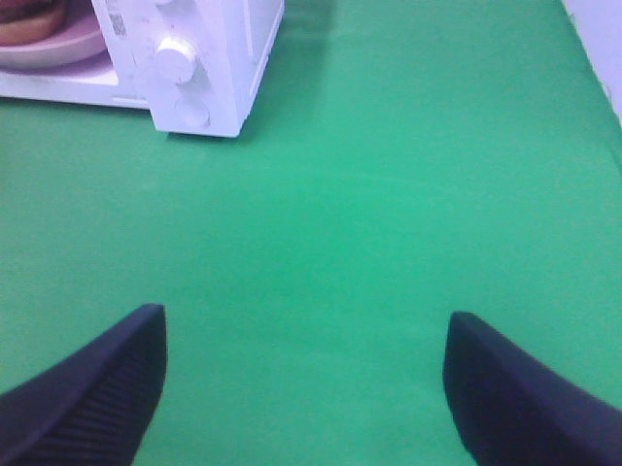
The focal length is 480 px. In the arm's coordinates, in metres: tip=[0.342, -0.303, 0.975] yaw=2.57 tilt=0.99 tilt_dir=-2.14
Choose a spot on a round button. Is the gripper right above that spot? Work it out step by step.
Round button: pixel (176, 55)
Spot straight below the gripper: below the image
Error right in the image ≈ -0.115 m
Error up in the image ≈ 0.329 m
Image right, in the arm's axes = (cos(yaw), sin(yaw)) = (cos(2.57), sin(2.57)) = (-0.841, 0.541)
Image up, in the arm's axes = (-sin(yaw), cos(yaw)) = (-0.541, -0.841)
Move = error right · image right + error up · image up = -0.115 · (-0.841, 0.541) + 0.329 · (-0.541, -0.841) = (-0.081, -0.339) m
Goal = tip + move = (0.342, -0.303) + (-0.081, -0.339) = (0.261, -0.642) m
Length of the move = √((-0.081)² + (-0.339)²) = 0.349 m
Lined up (within 0.02 m)? 0.349 ≥ 0.02, so no
